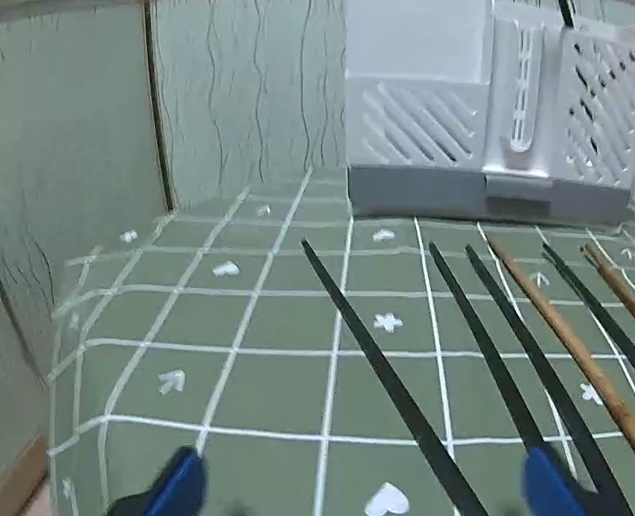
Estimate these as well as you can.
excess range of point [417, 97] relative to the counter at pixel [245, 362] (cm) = 10.0
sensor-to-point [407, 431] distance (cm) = 16.1
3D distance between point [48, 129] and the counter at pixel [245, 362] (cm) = 61.8
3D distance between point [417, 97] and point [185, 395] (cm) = 24.5
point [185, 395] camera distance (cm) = 18.4
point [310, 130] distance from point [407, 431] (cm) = 67.5
